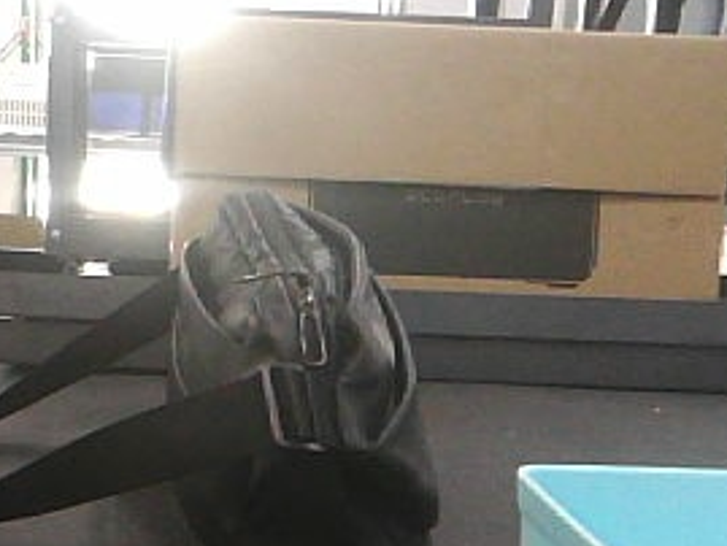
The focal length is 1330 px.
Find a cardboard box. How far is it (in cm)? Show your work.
Pixel: (525, 160)
Opposite edges: (442, 287), (458, 22)
Apparent span = √((458 - 442)² + (287 - 22)²) = 265 px
Real span ≈ 22.1 cm
Depth = focal length · real span / apparent span = 1330 · 22.1 / 265 = 110.9 cm
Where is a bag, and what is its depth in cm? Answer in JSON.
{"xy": [287, 436], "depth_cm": 58.5}
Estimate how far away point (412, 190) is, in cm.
114.6
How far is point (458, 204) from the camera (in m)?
1.149
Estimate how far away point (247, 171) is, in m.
1.138
